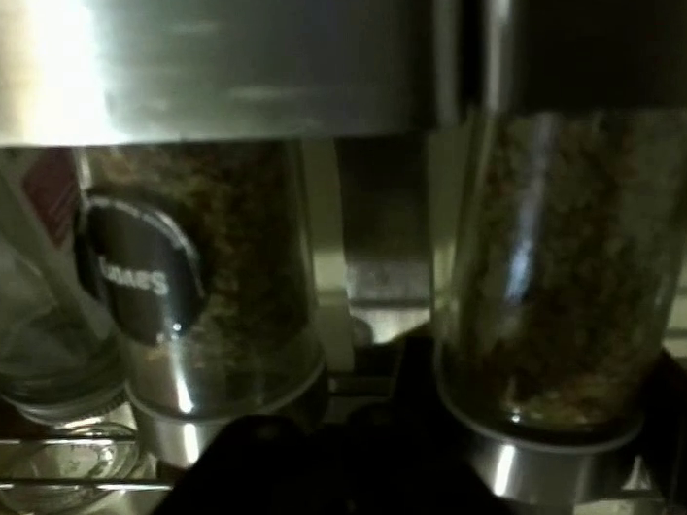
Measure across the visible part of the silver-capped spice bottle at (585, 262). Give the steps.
True span ≈ 3.9 cm
Edges: (459, 233), (675, 284)
Apparent span = sqrt((675 - 459)^2 + (284 - 233)^2) = 222 px
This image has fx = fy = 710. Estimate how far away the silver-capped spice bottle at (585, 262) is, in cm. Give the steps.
Depth = focal length * true span / apparent span = 710 * 3.9 / 222 = 12.5 cm
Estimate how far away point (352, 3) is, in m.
0.091
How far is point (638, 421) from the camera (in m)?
0.138
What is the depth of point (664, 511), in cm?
18.2
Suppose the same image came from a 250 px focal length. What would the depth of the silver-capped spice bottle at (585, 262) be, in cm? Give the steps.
Depth = focal length * true span / apparent span = 250 * 3.9 / 222 = 4.4 cm
